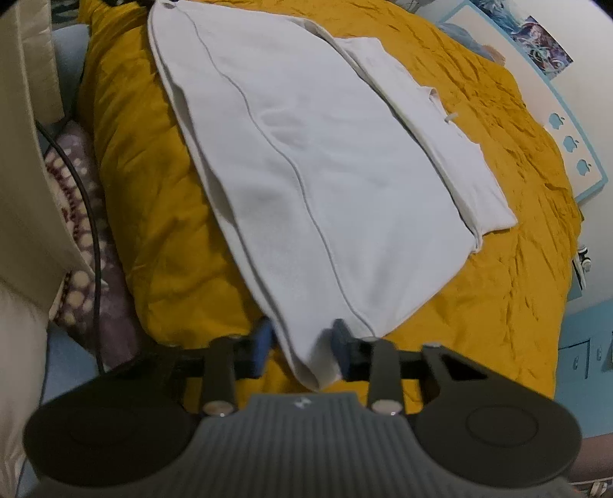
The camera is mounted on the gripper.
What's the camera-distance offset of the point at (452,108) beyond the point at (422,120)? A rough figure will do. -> 8 inches farther.
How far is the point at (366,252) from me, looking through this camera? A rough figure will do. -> Estimated at 8 inches.
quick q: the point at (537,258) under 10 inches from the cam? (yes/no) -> No.
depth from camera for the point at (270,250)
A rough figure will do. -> It's roughly 6 inches from the lens.
